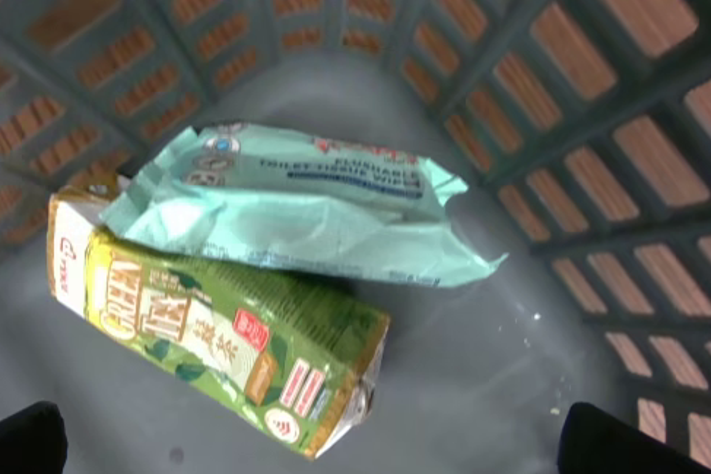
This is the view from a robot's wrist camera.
**Question:** In this photo, which way must the teal packet travel vertically to reach the green printed carton @ (x=259, y=334): up or down?
**Answer:** down

**Question:** On which side of the gripper's jaws does the teal packet appear in the photo, left or right?
**Answer:** left

**Question:** Looking at this shot, are the fingertips on the left side of the green printed carton @ (x=259, y=334)? Write 1 for yes and 0 for no.
**Answer:** 0

**Question:** Quick check: if the gripper pushes 4 cm straight ahead, do the fingertips go beyond the green printed carton @ (x=259, y=334)? Write 1 for yes and 0 for no.
**Answer:** 0

